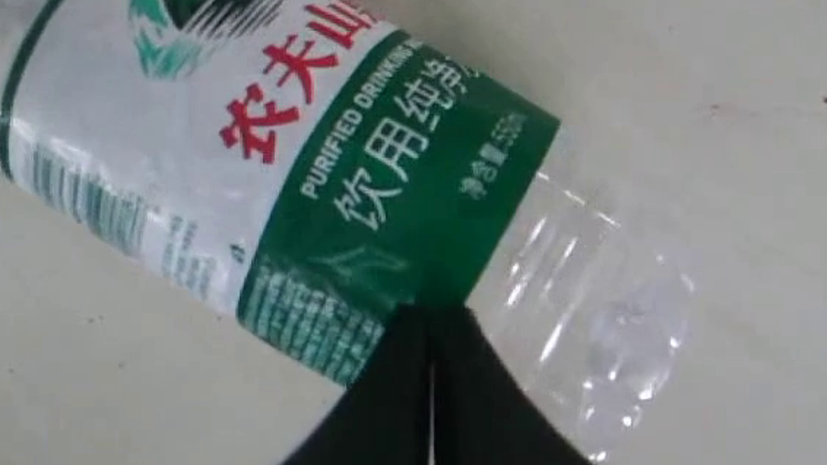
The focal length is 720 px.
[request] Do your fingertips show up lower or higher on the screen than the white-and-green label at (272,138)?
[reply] lower
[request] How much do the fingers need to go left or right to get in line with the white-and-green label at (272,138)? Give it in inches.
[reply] left by 1.1
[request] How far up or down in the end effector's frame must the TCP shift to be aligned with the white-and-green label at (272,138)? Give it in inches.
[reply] up by 1.3
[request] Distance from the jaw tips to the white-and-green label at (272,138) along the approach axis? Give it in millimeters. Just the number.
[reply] 15
